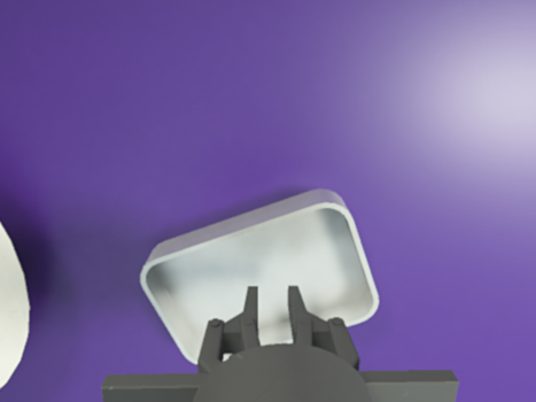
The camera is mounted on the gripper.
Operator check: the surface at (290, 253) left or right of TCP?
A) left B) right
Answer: B) right
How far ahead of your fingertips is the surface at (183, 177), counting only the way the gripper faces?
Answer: 2.0 centimetres
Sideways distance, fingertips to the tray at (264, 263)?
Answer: left 0.4 centimetres
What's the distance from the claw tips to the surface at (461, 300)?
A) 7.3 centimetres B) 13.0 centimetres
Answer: B) 13.0 centimetres
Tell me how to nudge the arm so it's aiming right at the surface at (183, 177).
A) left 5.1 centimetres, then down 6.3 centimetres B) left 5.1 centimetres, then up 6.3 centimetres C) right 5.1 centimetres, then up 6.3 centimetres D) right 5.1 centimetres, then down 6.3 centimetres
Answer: B) left 5.1 centimetres, then up 6.3 centimetres
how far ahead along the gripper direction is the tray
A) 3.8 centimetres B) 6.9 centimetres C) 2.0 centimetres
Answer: C) 2.0 centimetres
